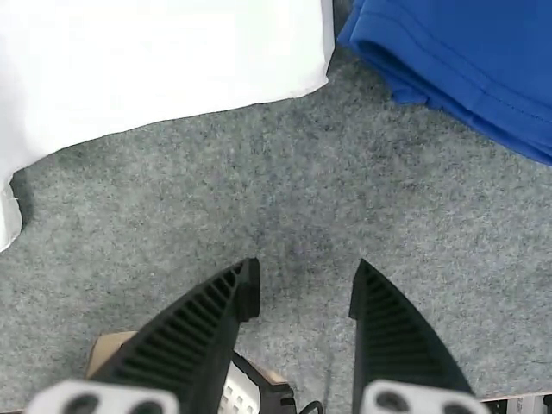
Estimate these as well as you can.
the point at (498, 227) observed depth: 23.6 cm
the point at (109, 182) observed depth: 22.5 cm
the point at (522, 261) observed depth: 24.4 cm
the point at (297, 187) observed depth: 22.6 cm
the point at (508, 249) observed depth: 24.1 cm
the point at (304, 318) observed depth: 25.7 cm
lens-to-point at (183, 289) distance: 24.9 cm
